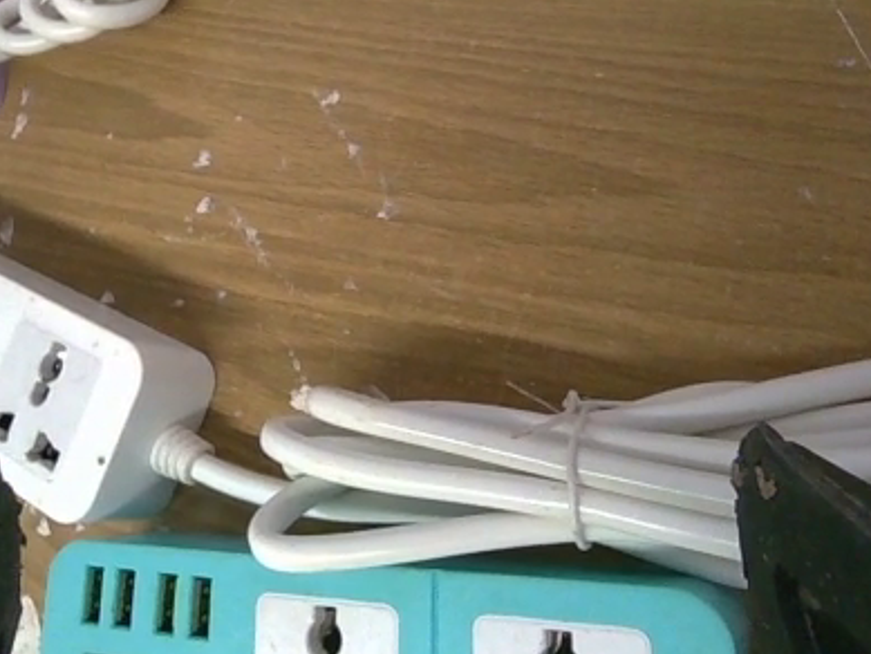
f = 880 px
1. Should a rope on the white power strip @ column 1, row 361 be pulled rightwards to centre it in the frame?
yes
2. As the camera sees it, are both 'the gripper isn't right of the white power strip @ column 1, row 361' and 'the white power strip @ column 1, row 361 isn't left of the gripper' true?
no
